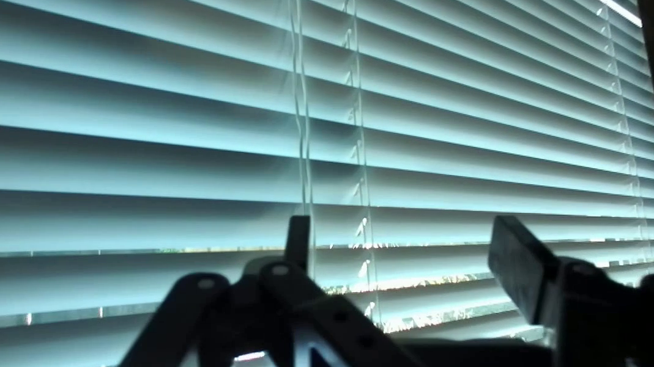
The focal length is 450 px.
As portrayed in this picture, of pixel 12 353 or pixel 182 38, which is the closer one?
pixel 12 353

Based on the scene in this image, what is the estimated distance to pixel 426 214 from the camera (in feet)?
0.957

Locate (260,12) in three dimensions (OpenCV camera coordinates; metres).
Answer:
(-0.035, -0.089, 0.236)

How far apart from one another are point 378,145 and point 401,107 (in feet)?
0.115

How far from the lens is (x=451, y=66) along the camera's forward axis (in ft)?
1.074

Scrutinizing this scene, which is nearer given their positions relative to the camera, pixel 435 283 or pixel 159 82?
pixel 159 82

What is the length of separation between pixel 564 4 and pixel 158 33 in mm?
415

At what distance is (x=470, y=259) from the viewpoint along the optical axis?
31.3 cm

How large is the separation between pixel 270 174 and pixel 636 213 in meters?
0.445

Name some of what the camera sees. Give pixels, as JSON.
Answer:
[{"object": "pull cords", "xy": [306, 112]}, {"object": "window blind", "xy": [136, 155]}, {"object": "thin ladder string", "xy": [359, 124]}]

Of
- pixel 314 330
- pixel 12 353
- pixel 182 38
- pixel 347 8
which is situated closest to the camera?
pixel 314 330

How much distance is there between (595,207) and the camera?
1.427 ft

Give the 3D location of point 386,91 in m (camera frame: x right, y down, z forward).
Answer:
(0.037, -0.058, 0.283)

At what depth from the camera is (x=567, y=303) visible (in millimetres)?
99

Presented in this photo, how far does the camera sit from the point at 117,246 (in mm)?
180

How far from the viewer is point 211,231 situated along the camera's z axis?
0.671ft

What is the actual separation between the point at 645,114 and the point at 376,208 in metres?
0.455

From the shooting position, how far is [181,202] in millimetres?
198
